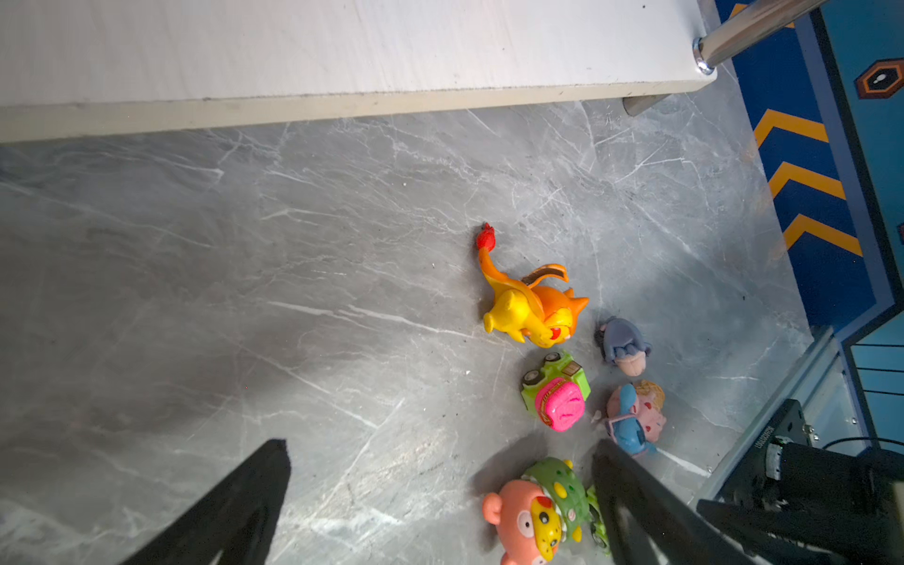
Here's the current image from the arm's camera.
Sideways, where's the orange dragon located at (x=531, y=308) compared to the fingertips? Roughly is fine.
2 inches right
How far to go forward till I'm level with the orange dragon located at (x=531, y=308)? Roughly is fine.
About 4 inches
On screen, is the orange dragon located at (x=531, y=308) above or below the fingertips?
Above
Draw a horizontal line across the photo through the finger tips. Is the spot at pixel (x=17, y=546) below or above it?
Below
